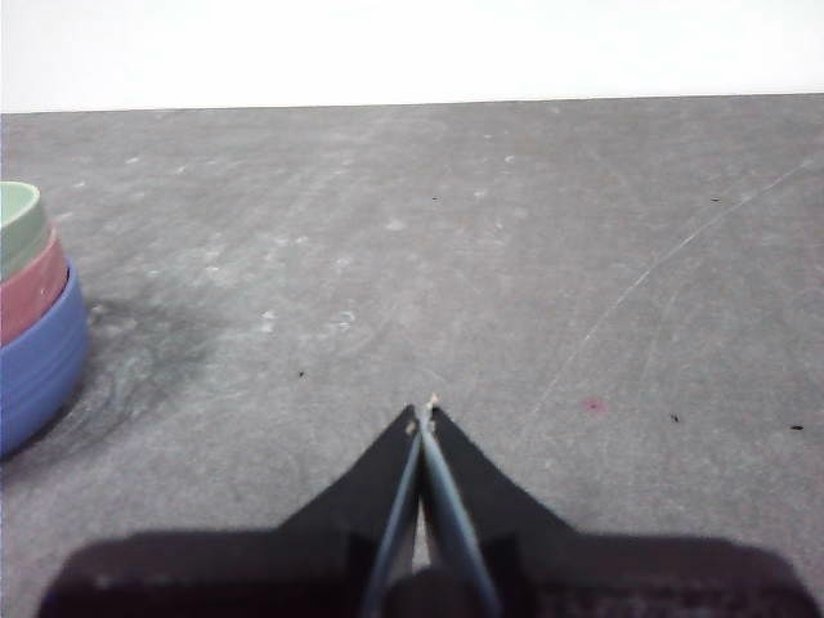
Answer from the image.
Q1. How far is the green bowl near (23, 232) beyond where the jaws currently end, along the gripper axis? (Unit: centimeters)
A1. About 13.3 centimeters.

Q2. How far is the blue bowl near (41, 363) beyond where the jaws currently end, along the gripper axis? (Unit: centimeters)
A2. About 12.3 centimeters.

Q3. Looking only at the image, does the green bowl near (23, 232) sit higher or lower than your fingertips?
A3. Higher.

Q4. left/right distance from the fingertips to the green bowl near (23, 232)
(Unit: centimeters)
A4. 17.3 centimeters left.

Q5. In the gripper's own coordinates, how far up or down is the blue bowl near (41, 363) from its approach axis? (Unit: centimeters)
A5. 4.8 centimeters down.

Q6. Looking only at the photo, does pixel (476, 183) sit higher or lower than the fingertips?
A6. Higher.

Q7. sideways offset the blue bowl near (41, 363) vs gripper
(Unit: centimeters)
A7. 17.3 centimeters left.

